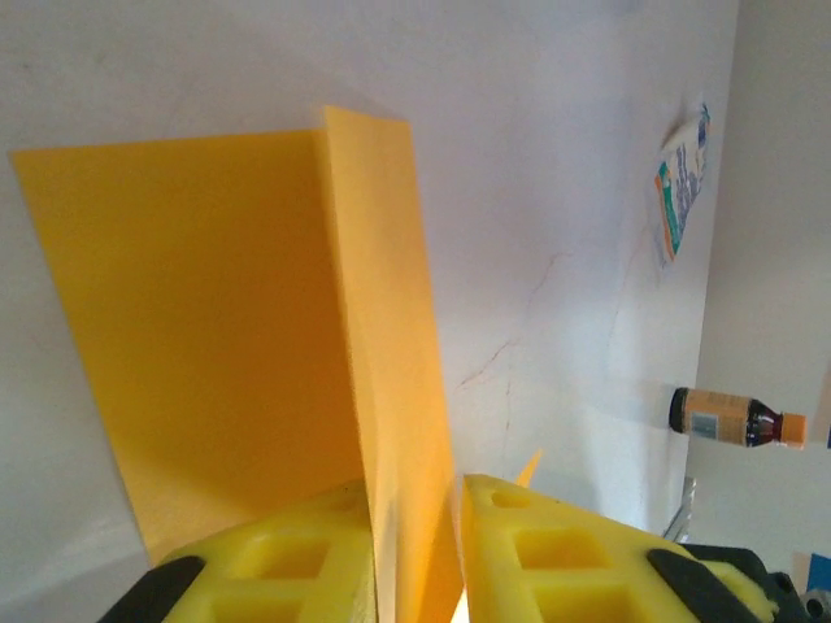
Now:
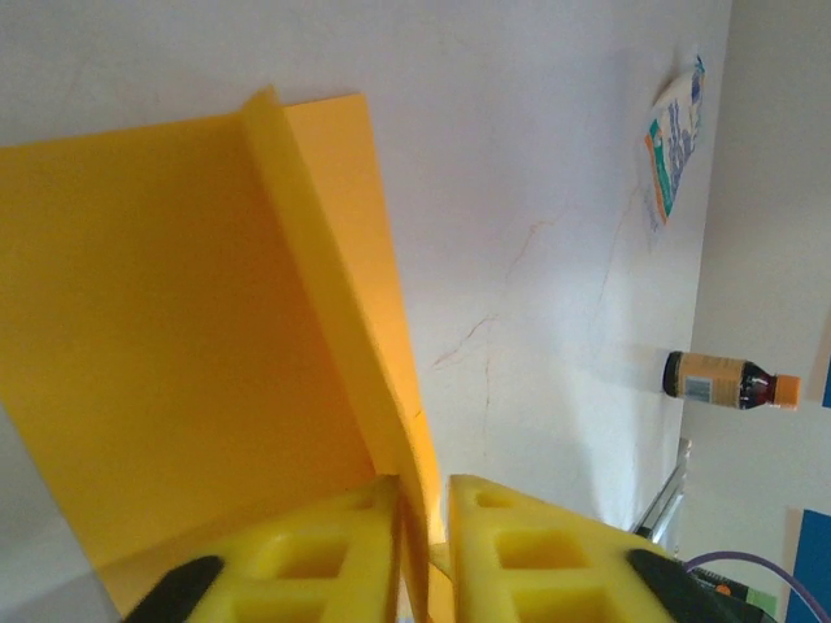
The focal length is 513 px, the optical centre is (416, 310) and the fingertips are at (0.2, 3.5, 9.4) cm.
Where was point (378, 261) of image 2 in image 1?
[416, 280]
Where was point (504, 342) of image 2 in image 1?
[524, 366]
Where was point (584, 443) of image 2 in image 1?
[595, 474]
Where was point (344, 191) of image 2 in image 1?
[389, 211]
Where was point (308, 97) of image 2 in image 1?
[360, 120]
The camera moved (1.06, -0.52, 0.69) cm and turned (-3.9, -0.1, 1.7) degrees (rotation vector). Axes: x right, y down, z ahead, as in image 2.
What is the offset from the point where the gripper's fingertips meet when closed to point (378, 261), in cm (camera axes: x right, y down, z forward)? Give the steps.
In image 1: (416, 280)
Lens distortion: small
With the camera's turn undone = (416, 280) rotated by (3.9, 0.1, -1.7) degrees = (415, 245)
Shift in x = 415 − 378 = 37 px
Pixels from centre = 415 − 416 = -1 px
Depth = (focal length × move right − pixels from centre × move ahead) ÷ shift = (513 × 1.06 − (-1) × 0.69) ÷ 37 = (543.78 − (-0.69)) ÷ 37 = 544.47 ÷ 37 = 14.7 cm
Right of the camera = (x − centre x) × depth ÷ focal length = (378 − 416) × 14.7 ÷ 513 = -1.1 cm
Down from the camera = (y − centre y) × depth ÷ focal length = (261 − 310) × 14.7 ÷ 513 = -1.4 cm
From the fingertips = (right, down, depth) − fingertips = (-1.1, -1.4, 14.7) − (0.2, 3.5, 9.4) = (-1.3, -4.9, 5.3) cm
Between the fingers? no
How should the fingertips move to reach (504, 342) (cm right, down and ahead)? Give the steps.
In image 1: (524, 366)
Lens distortion: small
With the camera's turn undone = (524, 366) rotated by (3.9, 0.1, -1.7) degrees = (525, 328)
Shift in x = 525 − 504 = 21 px
Pixels from centre = 525 − 416 = 109 px
Depth = (focal length × move right − pixels from centre × move ahead) ÷ shift = (513 × 1.06 − 109 × 0.69) ÷ 21 = (543.78 − 75.21) ÷ 21 = 468.57 ÷ 21 = 22.3 cm
Right of the camera = (x − centre x) × depth ÷ focal length = (504 − 416) × 22.3 ÷ 513 = 3.8 cm
Down from the camera = (y − centre y) × depth ÷ focal length = (342 − 310) × 22.3 ÷ 513 = 1.4 cm
From the fingertips = (right, down, depth) − fingertips = (3.8, 1.4, 22.3) − (0.2, 3.5, 9.4) = (3.6, -2.1, 12.9) cm
Between the fingers? no
